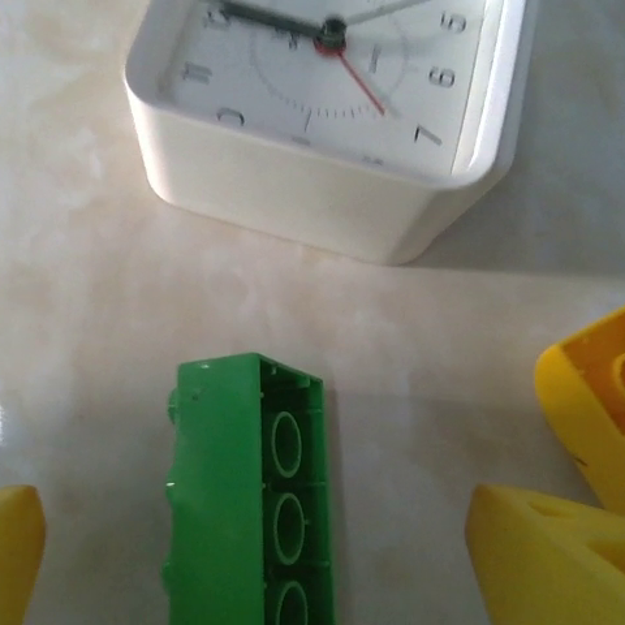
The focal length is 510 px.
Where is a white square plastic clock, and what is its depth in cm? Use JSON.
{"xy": [319, 117], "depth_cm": 12.3}
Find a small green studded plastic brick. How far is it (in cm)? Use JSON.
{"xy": [248, 495], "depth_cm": 9.1}
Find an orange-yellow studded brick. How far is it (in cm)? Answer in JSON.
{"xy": [619, 391], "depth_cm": 11.2}
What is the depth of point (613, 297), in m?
0.142
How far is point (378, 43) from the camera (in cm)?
12.8
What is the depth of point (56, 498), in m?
0.119
